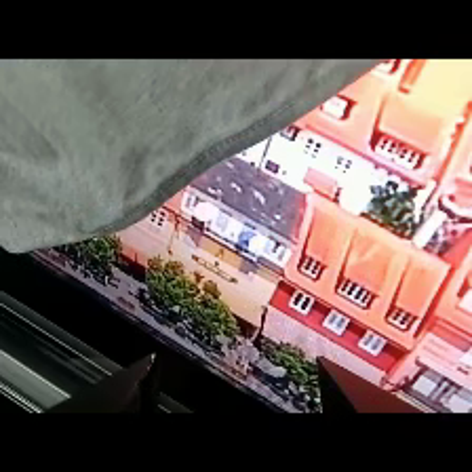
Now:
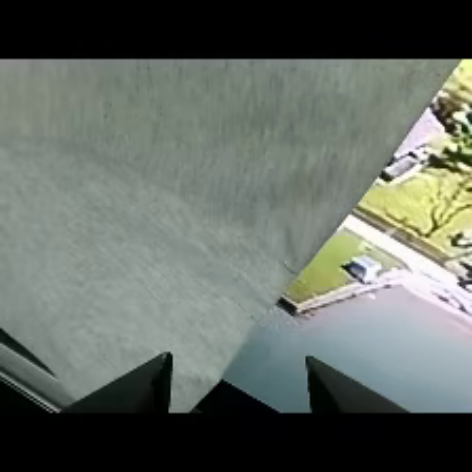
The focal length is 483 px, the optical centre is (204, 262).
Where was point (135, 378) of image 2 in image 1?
on the gripper
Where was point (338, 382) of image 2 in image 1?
on the gripper
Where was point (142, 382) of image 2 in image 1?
on the gripper
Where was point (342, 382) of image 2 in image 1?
on the gripper
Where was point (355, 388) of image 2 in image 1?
on the gripper
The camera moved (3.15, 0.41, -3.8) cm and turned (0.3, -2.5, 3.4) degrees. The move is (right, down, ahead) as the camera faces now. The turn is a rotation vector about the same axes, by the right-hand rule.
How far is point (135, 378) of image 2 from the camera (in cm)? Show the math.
Same point in image 1: it moves with the camera, so can't triangulate
Depth by eye ~ 16.3 cm
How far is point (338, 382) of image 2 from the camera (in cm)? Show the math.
Same point in image 1: it moves with the camera, so can't triangulate
Depth by eye ~ 16.0 cm
